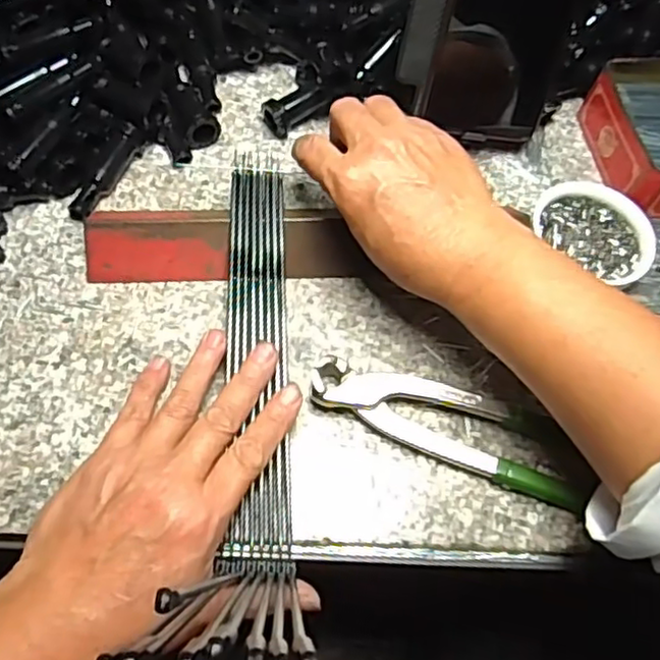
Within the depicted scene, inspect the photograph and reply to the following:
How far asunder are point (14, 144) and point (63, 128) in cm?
3.0

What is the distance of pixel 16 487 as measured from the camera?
340 mm

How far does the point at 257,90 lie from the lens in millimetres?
472

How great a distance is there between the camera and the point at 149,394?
35.4 centimetres

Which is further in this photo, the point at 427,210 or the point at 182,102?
the point at 182,102

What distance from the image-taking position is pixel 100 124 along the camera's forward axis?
414mm

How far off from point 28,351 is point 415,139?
23.6cm

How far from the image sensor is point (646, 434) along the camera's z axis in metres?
0.275

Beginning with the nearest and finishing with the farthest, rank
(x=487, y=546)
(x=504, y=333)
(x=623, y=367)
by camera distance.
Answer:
(x=623, y=367) < (x=504, y=333) < (x=487, y=546)

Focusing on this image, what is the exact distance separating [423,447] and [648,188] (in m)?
0.222

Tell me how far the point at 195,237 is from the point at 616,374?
0.761 feet

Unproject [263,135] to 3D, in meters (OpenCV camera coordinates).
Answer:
(-0.045, -0.133, 0.454)

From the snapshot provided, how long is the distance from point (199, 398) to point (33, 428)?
8.8 cm

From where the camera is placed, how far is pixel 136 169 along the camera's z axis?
1.410 ft

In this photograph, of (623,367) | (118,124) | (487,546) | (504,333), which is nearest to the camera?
(623,367)

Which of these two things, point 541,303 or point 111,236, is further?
point 111,236

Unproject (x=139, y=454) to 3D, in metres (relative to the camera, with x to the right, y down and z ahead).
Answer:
(-0.090, 0.058, 0.325)

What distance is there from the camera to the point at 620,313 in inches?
11.56

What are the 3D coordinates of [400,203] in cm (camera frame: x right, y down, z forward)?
(3.5, -6.3, 33.2)

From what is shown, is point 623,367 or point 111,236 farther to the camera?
point 111,236

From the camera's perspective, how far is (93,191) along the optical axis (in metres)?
0.405

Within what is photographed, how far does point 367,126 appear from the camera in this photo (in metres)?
0.347

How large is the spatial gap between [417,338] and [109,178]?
212 mm
